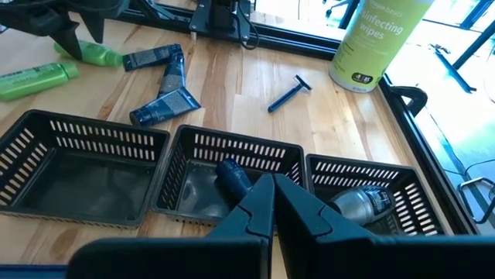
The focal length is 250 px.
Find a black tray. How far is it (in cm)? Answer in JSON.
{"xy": [80, 163], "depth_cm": 29.5}
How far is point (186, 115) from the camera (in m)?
0.38
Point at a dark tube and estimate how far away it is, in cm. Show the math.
Pixel: (150, 57)
Endpoints: (123, 64), (181, 51)
Span in the image = √((181 − 123)² + (64 − 51)²) = 59 px
Real span ≈ 9.9 cm
Depth = focal length × real span ÷ span in the image = 250 × 9.9 ÷ 59 = 41.9 cm
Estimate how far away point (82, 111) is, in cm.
34.5
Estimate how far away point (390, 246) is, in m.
0.04
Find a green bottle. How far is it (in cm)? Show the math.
Pixel: (23, 82)
Endpoints: (35, 67), (40, 91)
Span in the image = √((40 − 35)² + (91 − 67)²) = 25 px
Real span ≈ 3.3 cm
Depth = focal length × real span ÷ span in the image = 250 × 3.3 ÷ 25 = 33.0 cm
